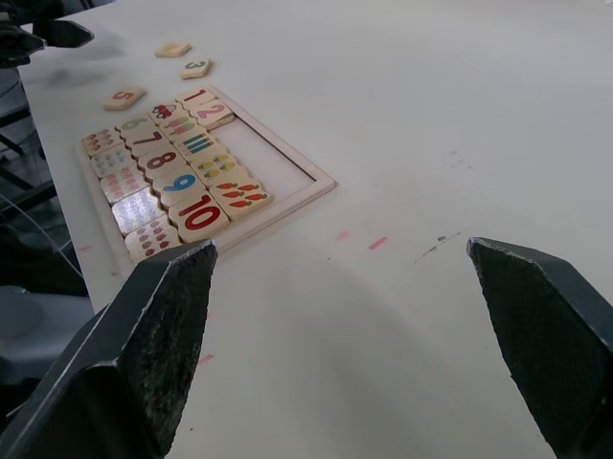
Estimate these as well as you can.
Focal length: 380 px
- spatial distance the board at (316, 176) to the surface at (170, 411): 18 cm
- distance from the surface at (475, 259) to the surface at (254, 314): 11 cm
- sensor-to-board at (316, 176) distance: 23 cm
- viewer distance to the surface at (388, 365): 15 cm
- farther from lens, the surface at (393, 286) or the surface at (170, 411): The surface at (393, 286)
